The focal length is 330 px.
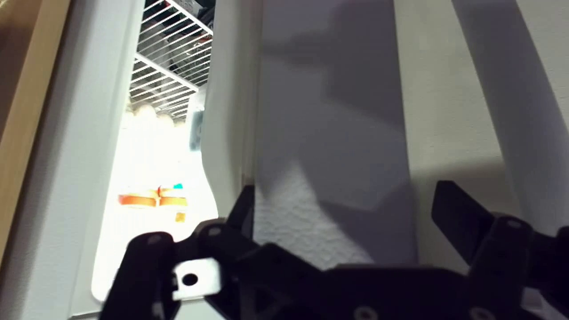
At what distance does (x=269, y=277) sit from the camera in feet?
0.288

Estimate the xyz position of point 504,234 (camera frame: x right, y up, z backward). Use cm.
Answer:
(7.2, -2.5, -10.8)

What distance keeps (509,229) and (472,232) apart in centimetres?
1.8

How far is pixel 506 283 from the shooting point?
0.081m

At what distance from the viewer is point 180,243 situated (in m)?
0.109

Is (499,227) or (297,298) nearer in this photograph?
(297,298)

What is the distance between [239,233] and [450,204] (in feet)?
0.316

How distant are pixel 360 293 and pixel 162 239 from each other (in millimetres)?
64

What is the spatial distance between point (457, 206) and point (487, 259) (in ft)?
0.176

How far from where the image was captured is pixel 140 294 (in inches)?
3.28

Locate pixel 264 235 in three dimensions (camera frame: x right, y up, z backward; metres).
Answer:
(-0.011, -0.036, -0.157)

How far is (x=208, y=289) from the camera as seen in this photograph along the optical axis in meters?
0.114

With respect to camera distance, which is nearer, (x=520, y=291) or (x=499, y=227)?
(x=520, y=291)

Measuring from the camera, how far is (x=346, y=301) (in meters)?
0.073

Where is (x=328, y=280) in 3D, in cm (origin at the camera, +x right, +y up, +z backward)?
(1.0, -3.0, -8.1)

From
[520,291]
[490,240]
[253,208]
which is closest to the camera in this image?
[520,291]

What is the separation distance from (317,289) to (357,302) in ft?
0.034

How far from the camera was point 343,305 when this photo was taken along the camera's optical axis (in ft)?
0.235

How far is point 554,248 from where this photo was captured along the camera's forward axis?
112 mm

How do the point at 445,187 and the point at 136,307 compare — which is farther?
the point at 445,187

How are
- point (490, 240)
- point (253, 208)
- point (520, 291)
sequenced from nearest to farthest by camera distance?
point (520, 291)
point (490, 240)
point (253, 208)

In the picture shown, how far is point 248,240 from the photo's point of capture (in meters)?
0.107

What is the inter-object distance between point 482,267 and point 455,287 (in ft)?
0.033
